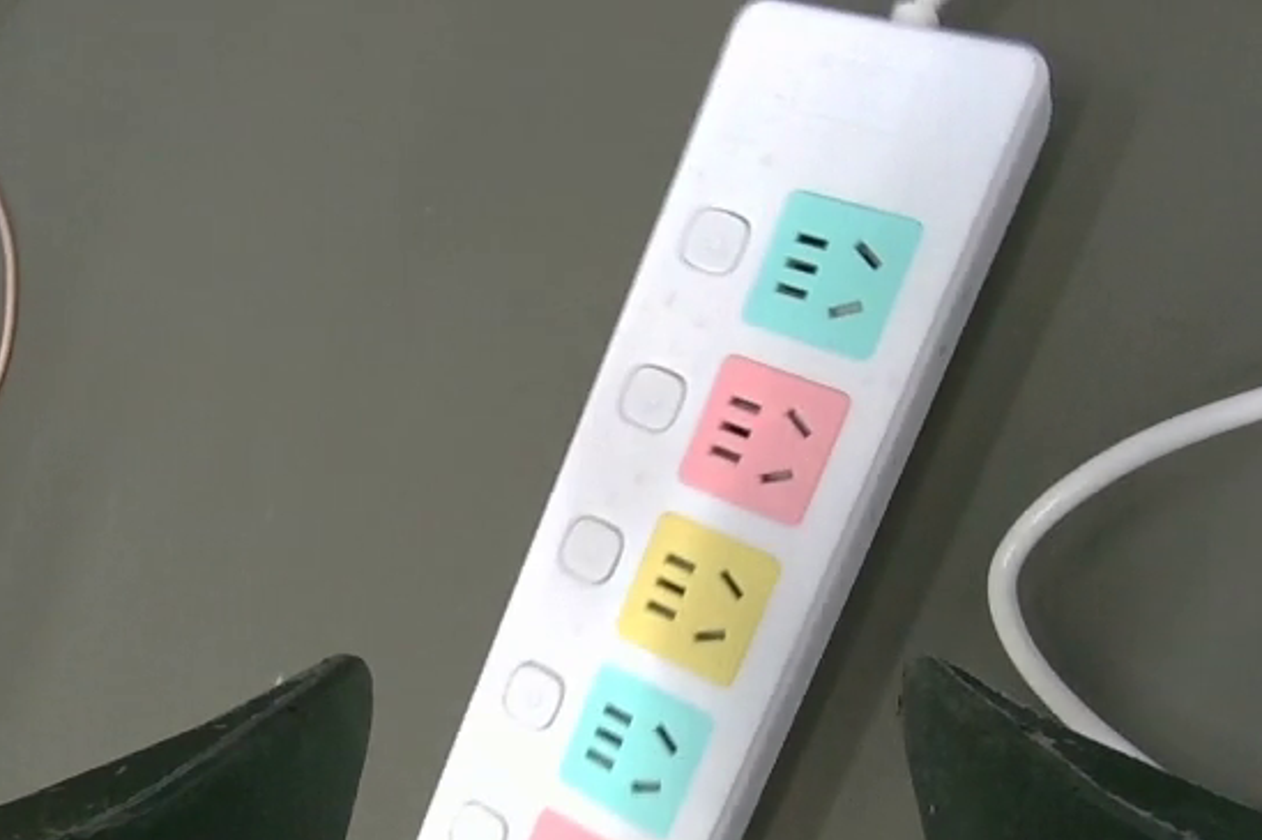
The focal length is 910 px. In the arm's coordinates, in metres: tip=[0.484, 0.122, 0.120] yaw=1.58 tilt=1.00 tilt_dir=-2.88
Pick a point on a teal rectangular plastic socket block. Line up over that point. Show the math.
Teal rectangular plastic socket block: at (837, 261)
Going straight down, the gripper lands at: (744, 663)
Gap right in the picture ≈ 0.023 m
Gap up in the picture ≈ 0.095 m
Picture right, in the arm's axes = (cos(yaw), sin(yaw)) = (cos(1.58), sin(1.58)) = (-0.009, 1.000)
Picture up, in the arm's axes = (-sin(yaw), cos(yaw)) = (-1.000, -0.009)
Move = gap right × picture right + gap up × picture up = 0.023 × (-0.009, 1.000) + 0.095 × (-1.000, -0.009) = (-0.095, 0.022) m
Goal = tip + move = (0.484, 0.122) + (-0.095, 0.022) = (0.389, 0.144) m
Length of the move = √((-0.095)² + 0.022²) = 0.098 m
Lined up to begin with (within 0.02 m)? 0.098 ≥ 0.02, so no
